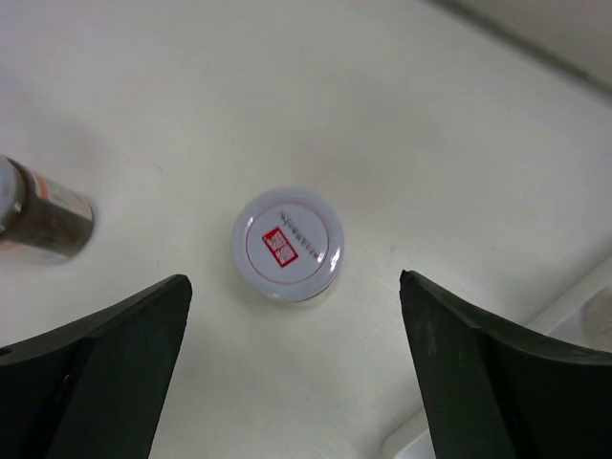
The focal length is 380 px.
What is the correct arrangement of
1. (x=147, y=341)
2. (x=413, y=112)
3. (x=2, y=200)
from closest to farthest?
(x=147, y=341)
(x=2, y=200)
(x=413, y=112)

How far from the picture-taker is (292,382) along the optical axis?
271 millimetres

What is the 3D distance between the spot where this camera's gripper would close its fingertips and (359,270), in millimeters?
147

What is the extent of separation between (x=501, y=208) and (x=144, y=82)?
324 millimetres

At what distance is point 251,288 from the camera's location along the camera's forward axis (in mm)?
289

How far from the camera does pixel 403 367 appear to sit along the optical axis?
0.27m

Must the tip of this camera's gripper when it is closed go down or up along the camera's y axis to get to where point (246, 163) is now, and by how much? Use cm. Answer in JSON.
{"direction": "up", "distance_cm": 7.7}

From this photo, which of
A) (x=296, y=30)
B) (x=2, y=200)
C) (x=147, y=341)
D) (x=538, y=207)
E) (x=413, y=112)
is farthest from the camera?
(x=296, y=30)

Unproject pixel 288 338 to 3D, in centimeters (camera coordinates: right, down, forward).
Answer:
(-1.4, 7.9, 27.9)

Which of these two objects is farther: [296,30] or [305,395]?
[296,30]

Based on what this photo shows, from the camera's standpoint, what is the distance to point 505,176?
302 millimetres

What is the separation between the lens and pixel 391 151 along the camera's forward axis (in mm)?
311

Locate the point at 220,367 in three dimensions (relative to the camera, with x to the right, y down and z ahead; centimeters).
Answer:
(-6.4, 9.9, 27.6)

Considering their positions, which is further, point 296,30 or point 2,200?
point 296,30

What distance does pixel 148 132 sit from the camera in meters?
0.33

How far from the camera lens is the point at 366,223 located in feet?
0.97

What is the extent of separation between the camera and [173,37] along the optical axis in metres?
0.35

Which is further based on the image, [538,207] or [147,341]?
[538,207]

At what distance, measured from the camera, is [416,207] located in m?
0.30

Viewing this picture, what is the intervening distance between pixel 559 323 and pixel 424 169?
14.5 centimetres

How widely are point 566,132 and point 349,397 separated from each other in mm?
275

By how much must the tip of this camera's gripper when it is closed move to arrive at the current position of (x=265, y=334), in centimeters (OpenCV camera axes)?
(-2.6, 5.6, 13.1)

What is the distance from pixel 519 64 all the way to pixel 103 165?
37.0 cm

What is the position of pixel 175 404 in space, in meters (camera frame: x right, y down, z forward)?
(-0.096, 0.125, 0.271)

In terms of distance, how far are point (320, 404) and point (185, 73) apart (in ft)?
0.98

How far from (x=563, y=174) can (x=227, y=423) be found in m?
0.32

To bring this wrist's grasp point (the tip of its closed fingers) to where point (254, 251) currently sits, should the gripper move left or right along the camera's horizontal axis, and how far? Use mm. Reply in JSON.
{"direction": "left", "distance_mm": 23}
